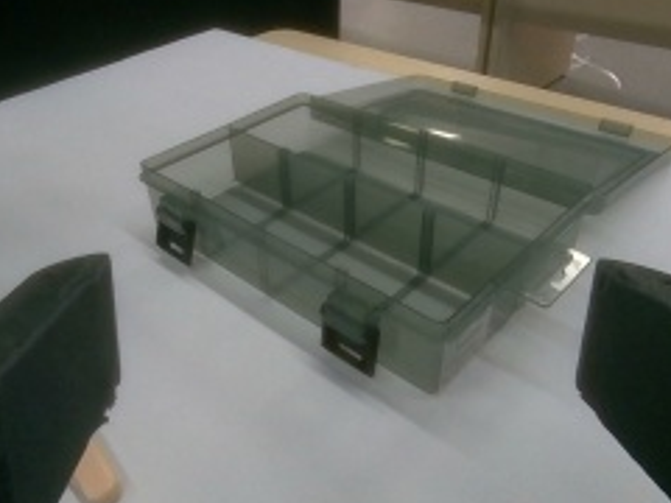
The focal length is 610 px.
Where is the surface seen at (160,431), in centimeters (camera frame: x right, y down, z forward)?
(-6.8, 7.1, 23.4)

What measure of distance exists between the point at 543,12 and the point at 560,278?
111.6 cm

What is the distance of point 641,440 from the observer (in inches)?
3.37

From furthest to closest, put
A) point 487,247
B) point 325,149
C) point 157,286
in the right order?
1. point 325,149
2. point 157,286
3. point 487,247

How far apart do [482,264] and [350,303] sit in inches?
2.75

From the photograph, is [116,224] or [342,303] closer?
[342,303]

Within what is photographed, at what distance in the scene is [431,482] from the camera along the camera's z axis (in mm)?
218

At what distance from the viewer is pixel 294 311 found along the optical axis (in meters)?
0.286

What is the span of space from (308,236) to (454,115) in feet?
0.569

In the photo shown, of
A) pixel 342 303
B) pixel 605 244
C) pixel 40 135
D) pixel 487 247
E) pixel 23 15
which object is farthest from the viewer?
pixel 23 15

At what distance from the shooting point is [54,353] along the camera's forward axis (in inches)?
2.79

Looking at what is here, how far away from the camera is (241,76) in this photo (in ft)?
1.768

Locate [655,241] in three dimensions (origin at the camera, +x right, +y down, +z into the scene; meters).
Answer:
(0.169, -0.005, 0.334)

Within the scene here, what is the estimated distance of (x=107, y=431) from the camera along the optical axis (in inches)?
9.21

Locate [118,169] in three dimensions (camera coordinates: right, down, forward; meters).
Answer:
(-0.149, -0.057, 0.408)

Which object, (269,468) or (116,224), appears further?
(116,224)

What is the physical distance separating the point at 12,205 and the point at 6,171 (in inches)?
1.90

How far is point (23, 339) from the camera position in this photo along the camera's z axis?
2.57 inches

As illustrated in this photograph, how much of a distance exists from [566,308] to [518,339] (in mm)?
34

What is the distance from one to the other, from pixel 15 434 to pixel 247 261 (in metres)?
0.234

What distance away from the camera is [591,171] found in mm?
375

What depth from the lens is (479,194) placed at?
0.344m

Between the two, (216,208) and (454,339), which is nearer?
(454,339)
